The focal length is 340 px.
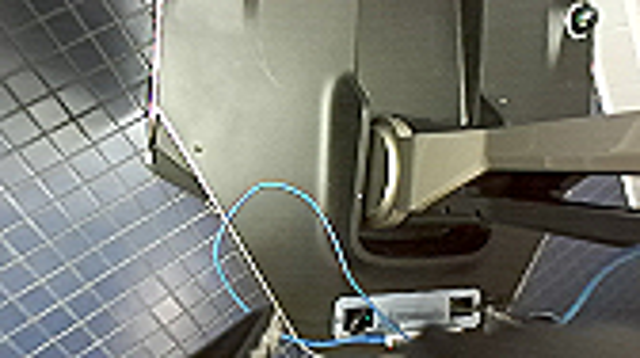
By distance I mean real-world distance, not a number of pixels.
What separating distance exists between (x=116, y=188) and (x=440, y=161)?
1.866ft

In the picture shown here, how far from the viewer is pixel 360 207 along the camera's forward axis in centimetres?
38.5

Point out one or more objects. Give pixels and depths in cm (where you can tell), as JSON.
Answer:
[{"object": "thin blue cable", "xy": [287, 188]}, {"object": "floor", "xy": [78, 238], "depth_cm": 60.9}]

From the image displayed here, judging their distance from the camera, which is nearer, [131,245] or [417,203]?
[417,203]

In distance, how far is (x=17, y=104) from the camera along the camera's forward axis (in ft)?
1.82

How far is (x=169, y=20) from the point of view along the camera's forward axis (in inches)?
13.91

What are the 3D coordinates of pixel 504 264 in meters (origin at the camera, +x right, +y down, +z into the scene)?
(0.276, 0.111, 0.496)

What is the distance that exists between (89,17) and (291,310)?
1.891 ft

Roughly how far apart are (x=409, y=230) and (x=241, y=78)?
0.29 metres

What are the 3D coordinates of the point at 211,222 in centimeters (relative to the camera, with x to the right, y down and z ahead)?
(-20.6, 6.8, 67.8)

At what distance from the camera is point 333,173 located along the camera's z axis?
0.40m

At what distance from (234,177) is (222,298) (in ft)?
1.39

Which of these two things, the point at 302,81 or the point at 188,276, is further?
the point at 188,276

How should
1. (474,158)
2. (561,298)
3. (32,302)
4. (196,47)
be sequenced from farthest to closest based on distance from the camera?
(561,298)
(32,302)
(196,47)
(474,158)

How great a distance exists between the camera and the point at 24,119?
559mm

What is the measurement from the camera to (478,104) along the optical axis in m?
0.49

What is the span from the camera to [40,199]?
22.92 inches

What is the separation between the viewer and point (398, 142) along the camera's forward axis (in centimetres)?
34.1
